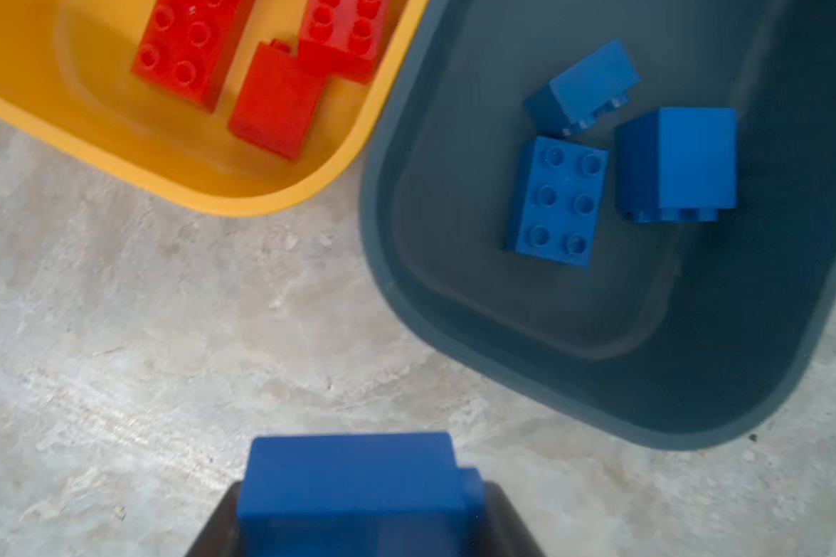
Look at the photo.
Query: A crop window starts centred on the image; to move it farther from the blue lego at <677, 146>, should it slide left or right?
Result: left
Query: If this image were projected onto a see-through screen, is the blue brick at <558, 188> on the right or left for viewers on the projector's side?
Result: right
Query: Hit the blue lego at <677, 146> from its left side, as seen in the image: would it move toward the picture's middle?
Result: no
